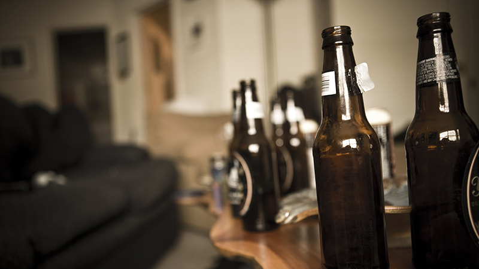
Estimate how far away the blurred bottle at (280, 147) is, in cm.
86.5
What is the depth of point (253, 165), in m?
0.64
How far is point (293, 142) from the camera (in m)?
0.89
